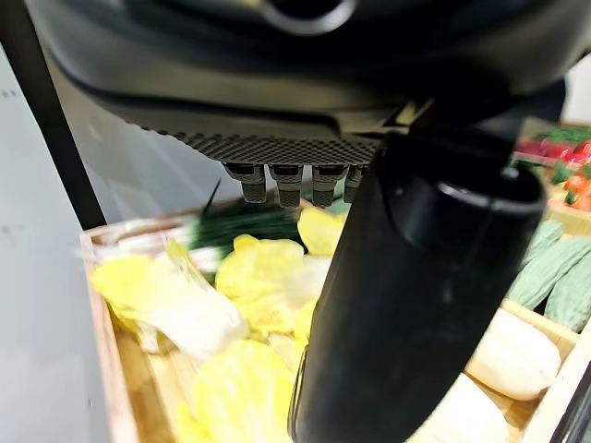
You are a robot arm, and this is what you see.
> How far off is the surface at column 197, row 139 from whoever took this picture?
Looks like 7.2 cm.
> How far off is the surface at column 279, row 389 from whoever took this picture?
Looks like 20.1 cm.
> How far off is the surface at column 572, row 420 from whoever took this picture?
Looks like 20.1 cm.
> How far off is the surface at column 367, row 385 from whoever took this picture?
Looks like 6.6 cm.
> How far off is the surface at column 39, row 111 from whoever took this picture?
Looks like 45.7 cm.
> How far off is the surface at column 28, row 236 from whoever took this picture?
Looks like 49.5 cm.
